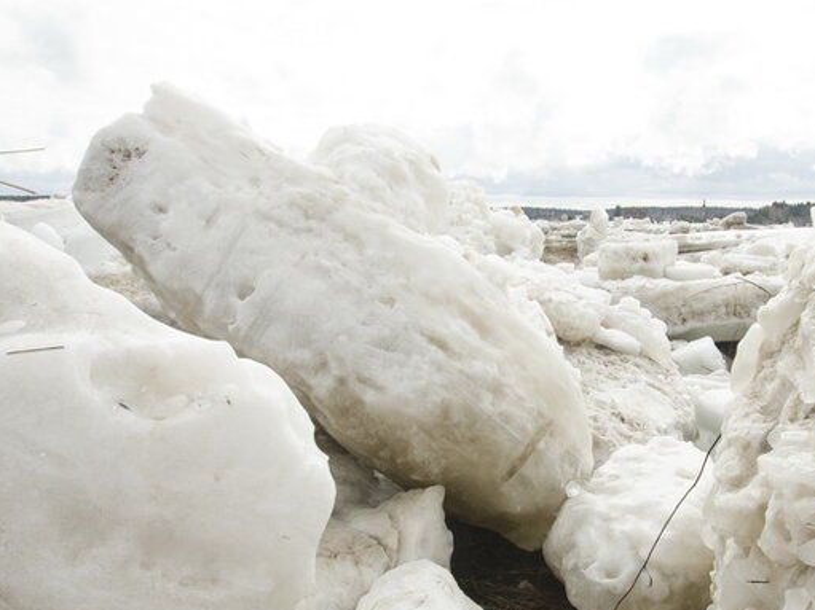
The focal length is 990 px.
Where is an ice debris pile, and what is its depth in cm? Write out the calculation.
Location: (343, 312)
Endpoints: (102, 132), (568, 481)
Size in pixels = √((568 − 102)² + (481 − 132)²) = 582 px
Real size ≈ 133.2 cm
Depth = focal length × real size / size in pixels = 990 × 133.2 / 582 = 226.6 cm
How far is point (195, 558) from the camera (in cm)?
135.0
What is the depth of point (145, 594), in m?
1.311
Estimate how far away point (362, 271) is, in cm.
221.6
